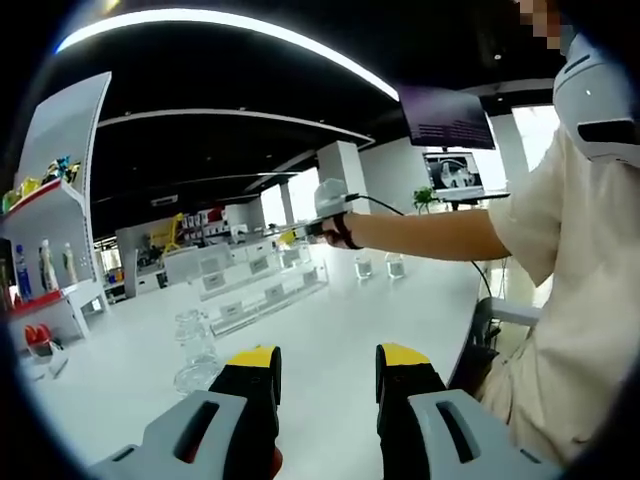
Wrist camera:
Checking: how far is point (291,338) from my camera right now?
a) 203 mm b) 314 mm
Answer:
b
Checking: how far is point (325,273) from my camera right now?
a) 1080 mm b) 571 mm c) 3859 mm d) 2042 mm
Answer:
b
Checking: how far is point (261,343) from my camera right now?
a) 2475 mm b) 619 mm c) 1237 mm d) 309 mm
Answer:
d
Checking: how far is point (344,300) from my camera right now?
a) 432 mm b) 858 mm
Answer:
a
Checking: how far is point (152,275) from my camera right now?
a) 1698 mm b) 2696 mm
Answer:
a
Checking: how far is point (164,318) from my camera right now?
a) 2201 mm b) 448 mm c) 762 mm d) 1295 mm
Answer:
b
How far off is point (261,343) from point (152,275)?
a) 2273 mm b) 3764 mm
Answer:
a
